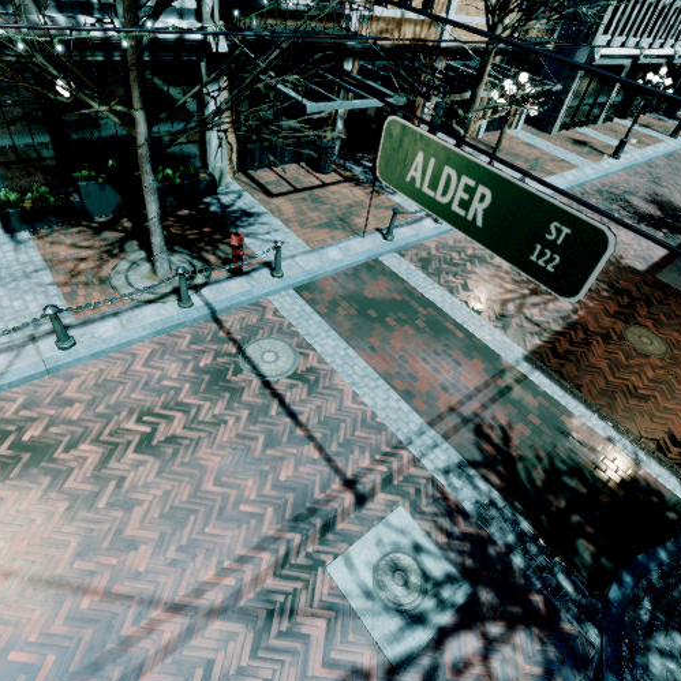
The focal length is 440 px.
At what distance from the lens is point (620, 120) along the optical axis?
24171 mm

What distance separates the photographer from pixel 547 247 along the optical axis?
2412 mm

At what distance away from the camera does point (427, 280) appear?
33.7 ft

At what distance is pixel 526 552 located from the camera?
6074 millimetres

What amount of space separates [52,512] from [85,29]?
17.5 ft

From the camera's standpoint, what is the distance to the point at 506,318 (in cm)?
968

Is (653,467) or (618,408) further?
(618,408)

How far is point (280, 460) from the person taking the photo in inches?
258

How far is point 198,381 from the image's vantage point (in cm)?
736

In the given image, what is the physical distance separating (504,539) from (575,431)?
2.66 metres

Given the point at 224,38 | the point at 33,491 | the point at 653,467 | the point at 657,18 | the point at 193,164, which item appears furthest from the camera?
the point at 657,18

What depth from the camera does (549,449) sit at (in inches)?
288

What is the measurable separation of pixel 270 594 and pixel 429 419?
11.5 feet

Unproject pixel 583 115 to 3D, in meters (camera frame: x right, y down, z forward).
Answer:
(12.48, -11.58, 21.21)

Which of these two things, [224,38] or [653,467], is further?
[224,38]

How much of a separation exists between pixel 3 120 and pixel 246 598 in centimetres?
946

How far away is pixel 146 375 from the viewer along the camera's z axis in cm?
730

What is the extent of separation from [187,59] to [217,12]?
115 centimetres

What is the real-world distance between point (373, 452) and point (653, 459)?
195 inches

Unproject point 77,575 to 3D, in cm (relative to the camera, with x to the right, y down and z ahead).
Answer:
(-297, 264, 526)

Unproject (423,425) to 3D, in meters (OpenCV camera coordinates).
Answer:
(1.41, 1.39, 7.33)

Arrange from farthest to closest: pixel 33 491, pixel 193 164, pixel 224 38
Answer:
pixel 193 164, pixel 224 38, pixel 33 491

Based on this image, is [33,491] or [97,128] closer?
[33,491]
